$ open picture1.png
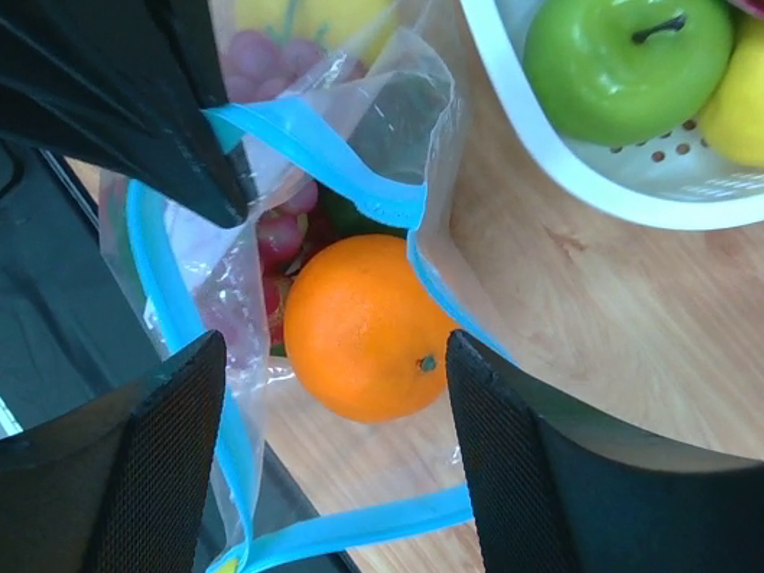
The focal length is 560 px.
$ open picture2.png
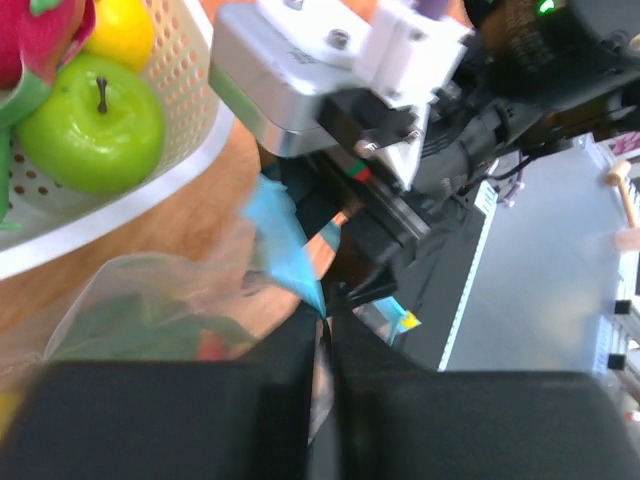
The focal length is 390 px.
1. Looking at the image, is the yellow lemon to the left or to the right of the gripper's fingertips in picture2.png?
left
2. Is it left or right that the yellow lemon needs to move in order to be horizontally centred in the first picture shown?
left
